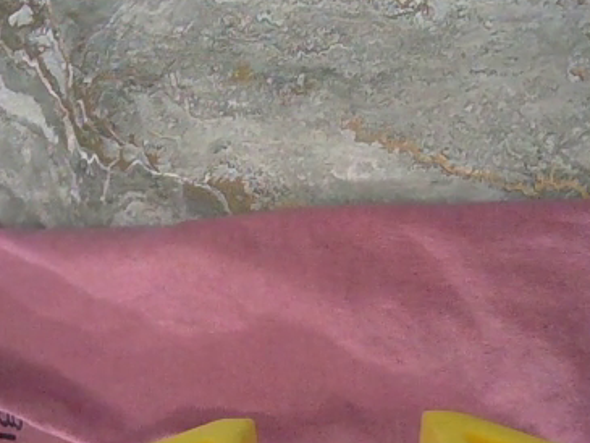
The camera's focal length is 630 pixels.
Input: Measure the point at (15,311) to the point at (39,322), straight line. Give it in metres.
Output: 0.014 m or so.
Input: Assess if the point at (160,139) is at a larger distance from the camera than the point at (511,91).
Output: Yes.
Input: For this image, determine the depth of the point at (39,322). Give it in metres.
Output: Around 0.261 m.
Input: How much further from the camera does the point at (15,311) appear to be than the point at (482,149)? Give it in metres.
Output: Close to 0.105 m.
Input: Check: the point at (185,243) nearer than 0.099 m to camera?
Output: No.
